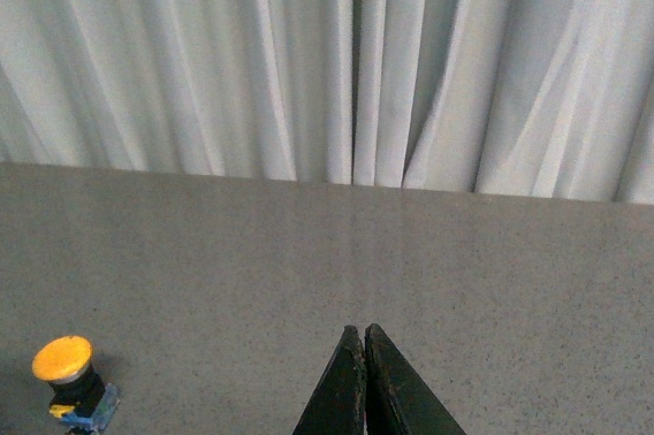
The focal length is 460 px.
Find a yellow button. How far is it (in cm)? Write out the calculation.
Location: (63, 357)
Edge pixels: (33, 359), (90, 359)
Span in pixels = 90 − 33 = 57 px
Physical span ≈ 3.8 cm
Depth = focal length × physical span / span in pixels = 460 × 3.8 / 57 = 30.7 cm
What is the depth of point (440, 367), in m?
0.392
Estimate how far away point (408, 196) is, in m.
0.655
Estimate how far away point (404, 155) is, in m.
0.643
